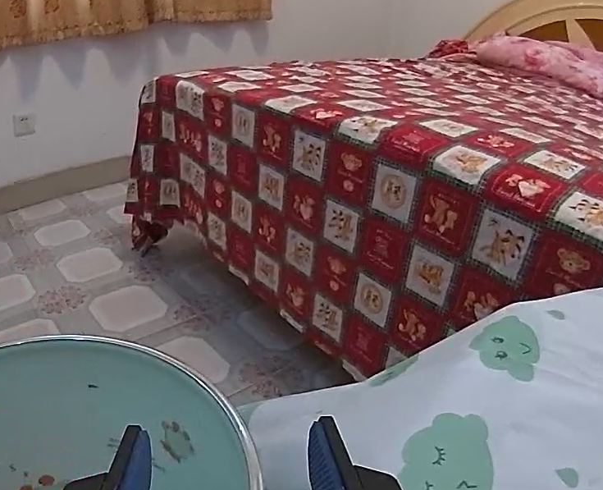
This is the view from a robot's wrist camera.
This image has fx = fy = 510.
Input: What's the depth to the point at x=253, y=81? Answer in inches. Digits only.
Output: 44.9
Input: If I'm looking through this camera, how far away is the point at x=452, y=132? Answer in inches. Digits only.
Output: 30.2
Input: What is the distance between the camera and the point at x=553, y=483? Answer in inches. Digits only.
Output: 7.5
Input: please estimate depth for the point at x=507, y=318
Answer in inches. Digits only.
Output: 12.3
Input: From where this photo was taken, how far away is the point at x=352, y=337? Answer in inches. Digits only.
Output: 36.4
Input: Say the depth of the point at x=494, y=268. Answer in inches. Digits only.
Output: 25.6
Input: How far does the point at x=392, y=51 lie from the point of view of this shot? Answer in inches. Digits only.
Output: 118.2
